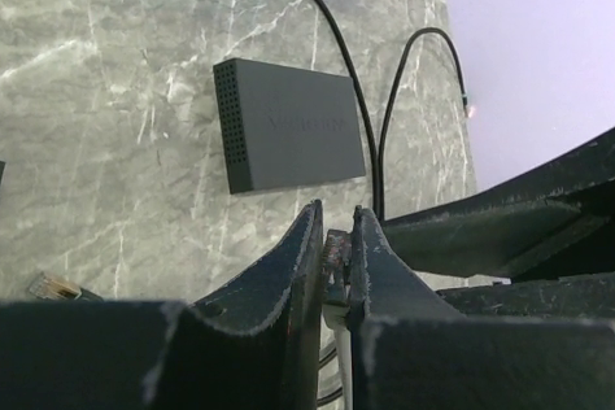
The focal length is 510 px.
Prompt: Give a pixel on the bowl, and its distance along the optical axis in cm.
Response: No bowl in view

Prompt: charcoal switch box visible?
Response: Yes

